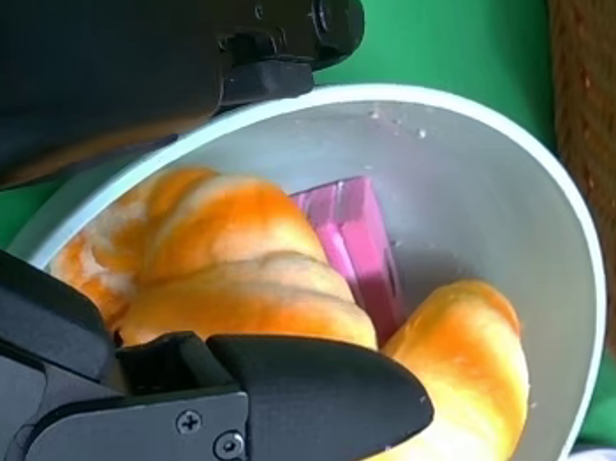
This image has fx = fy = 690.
### Depth to the spot at (565, 437), please. Round it.
24 cm.

### Guess how far the spot at (287, 99) is from the lens. Round it.
16 cm.

### Could you check if the spot at (495, 53) is closer to the camera than 10 cm?
No.

### Say whether the spot at (506, 30) sits closer to the lens than the spot at (243, 366) does.
No.

### Is the distance from the camera to the spot at (602, 194) smaller than the distance from the camera to the spot at (220, 453)?
No.

### Judging from the image, how far is the spot at (506, 30) from the spot at (220, 453)? Round it.
22 cm.

